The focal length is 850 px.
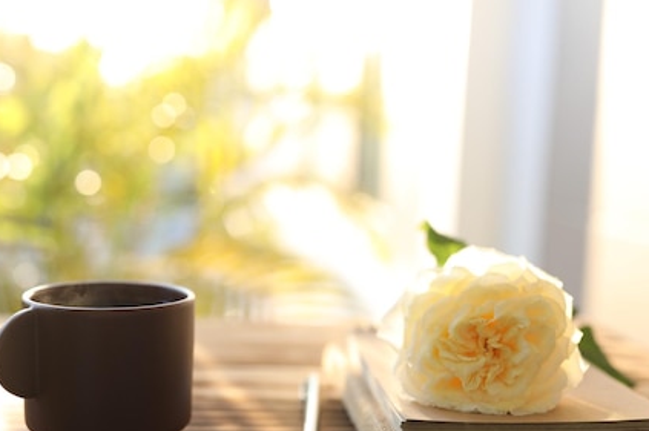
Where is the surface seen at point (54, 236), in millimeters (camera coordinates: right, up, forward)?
(-651, -51, 2020)

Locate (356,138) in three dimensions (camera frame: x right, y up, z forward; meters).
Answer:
(0.10, 0.24, 2.68)

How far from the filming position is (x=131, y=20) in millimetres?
2172

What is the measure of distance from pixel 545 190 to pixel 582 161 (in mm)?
156

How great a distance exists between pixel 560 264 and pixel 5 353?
1.10m

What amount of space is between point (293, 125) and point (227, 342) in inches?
54.4

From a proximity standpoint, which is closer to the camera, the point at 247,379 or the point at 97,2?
the point at 247,379

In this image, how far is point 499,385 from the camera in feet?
1.59

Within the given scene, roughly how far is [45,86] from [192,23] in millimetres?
402

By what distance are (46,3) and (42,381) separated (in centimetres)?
185

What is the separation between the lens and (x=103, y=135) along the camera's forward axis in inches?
81.3

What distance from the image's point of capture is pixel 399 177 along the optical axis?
91.6 inches

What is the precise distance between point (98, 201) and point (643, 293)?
1.37 metres

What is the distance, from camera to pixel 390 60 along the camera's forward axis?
234 cm

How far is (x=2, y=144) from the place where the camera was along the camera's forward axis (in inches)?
79.9

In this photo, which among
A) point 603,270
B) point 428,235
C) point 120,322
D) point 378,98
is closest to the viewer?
point 120,322

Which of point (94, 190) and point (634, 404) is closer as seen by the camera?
point (634, 404)

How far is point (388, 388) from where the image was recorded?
53 centimetres

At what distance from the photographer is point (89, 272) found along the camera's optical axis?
2.07 meters

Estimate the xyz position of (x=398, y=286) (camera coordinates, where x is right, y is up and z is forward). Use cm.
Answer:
(20, -19, 226)

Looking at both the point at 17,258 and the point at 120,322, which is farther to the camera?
the point at 17,258

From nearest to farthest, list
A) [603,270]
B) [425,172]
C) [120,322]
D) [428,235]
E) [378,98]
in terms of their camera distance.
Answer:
[120,322], [428,235], [603,270], [425,172], [378,98]

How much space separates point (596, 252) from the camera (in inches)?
50.4
